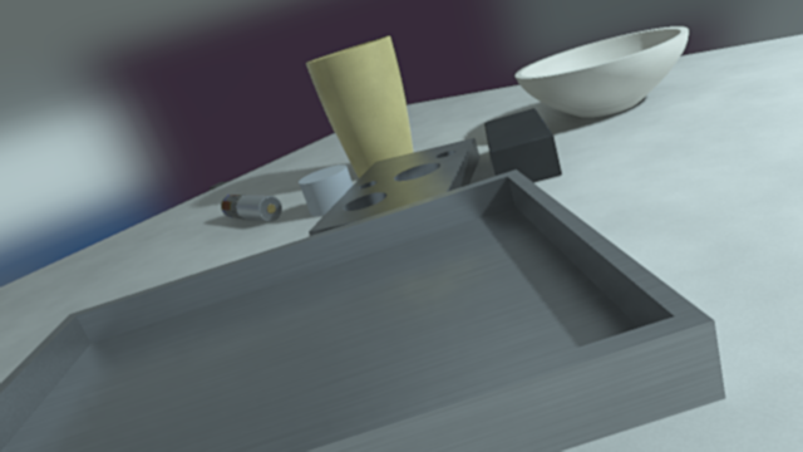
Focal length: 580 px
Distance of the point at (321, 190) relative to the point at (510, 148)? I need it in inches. About 5.1in.
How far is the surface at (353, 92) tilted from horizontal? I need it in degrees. About 86°.
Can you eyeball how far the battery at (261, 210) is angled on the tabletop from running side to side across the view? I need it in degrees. About 47°.
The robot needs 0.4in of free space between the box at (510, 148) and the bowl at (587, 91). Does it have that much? Yes.
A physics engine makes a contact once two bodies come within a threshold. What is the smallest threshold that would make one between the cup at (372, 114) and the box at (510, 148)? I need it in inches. About 2.8in.
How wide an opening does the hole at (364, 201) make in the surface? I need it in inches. About 1.0in.
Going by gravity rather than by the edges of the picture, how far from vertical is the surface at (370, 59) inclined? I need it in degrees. About 1°.
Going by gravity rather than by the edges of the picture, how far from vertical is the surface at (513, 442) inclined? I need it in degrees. About 0°.
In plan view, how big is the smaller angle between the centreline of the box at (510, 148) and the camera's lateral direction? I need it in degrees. About 84°.
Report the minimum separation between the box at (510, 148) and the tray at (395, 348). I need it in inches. About 1.5in.
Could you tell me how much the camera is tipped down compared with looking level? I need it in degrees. About 18°.
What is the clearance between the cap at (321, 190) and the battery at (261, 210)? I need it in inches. About 1.0in.
